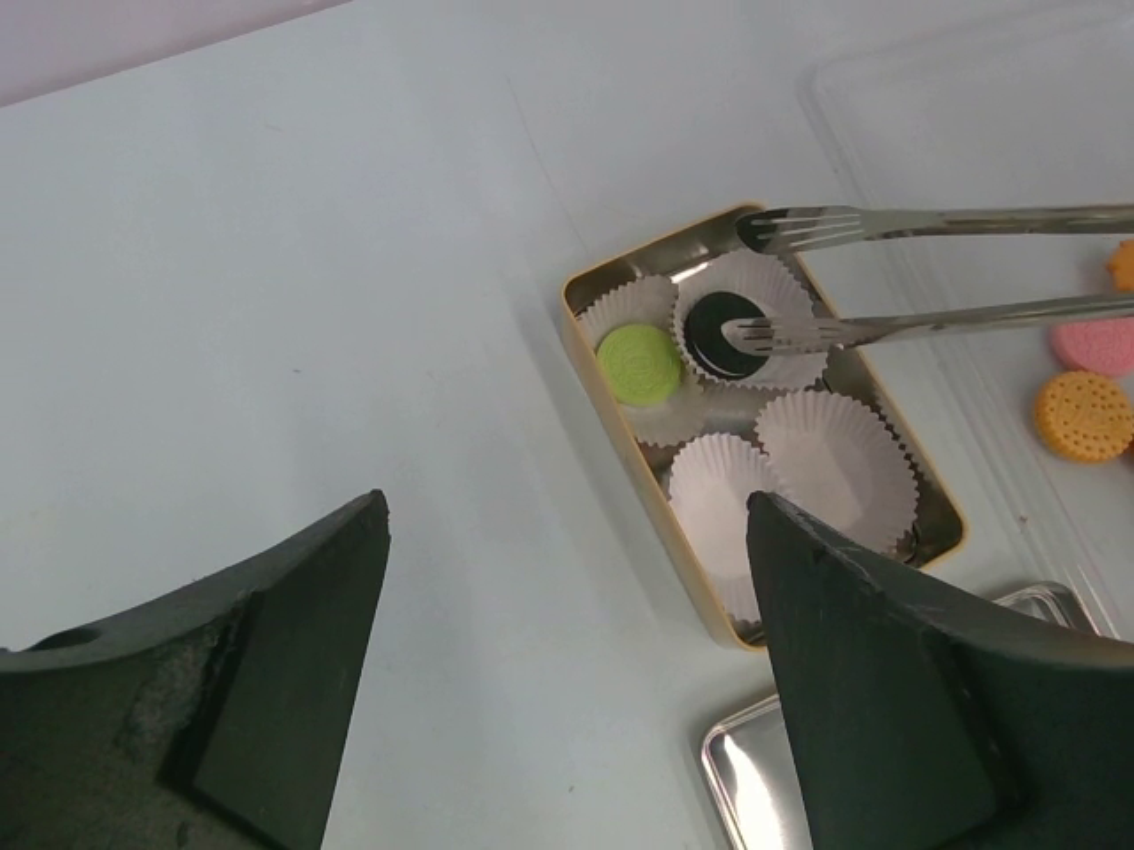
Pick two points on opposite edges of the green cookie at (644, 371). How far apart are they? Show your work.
Real span ≈ 4.5 cm
Edge pixels: (622, 327), (660, 403)
Span in pixels = √((660 - 622)² + (403 - 327)²) = 85 px
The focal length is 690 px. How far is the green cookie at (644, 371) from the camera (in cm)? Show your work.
Distance = focal length · real span / span in pixels = 690 · 4.5 / 85 = 36.5 cm
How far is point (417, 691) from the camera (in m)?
0.325
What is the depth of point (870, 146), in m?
0.410
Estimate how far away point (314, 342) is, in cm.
37.8
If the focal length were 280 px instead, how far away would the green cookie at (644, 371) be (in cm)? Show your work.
Distance = focal length · real span / span in pixels = 280 · 4.5 / 85 = 14.8 cm
